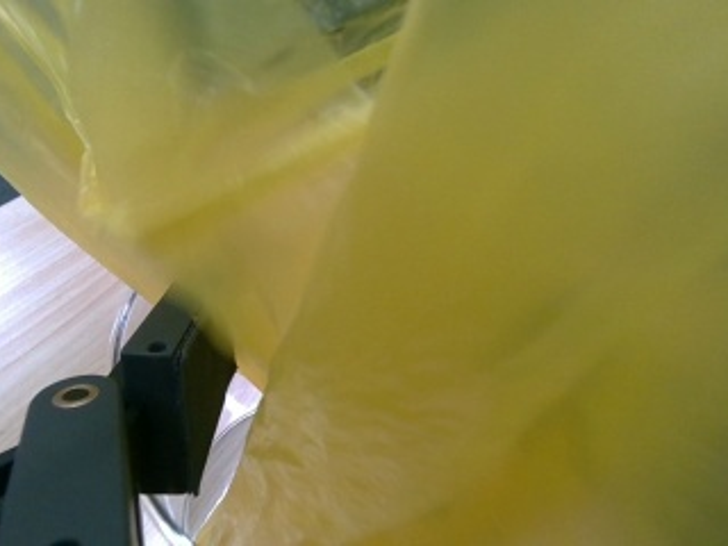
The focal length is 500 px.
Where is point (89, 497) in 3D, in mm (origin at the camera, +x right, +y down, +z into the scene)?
(-30, 25, 52)

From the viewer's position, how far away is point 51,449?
2.32 inches

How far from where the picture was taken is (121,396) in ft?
0.239

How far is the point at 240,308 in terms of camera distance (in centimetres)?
9.8

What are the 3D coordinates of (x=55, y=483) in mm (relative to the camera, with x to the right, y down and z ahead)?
(-35, 24, 53)

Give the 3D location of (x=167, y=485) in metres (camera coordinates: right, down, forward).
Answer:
(-0.032, 0.035, 0.077)

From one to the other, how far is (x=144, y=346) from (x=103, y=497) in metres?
0.029

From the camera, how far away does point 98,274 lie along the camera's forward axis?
13.86 inches

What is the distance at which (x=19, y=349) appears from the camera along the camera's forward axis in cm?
29.5

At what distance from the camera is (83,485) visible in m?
0.054

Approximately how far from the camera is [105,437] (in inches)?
2.45

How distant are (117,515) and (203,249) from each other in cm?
5.4

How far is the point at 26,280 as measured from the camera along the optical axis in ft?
1.095

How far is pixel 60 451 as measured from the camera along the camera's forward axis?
5.9cm

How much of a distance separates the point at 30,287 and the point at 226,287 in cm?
31.4
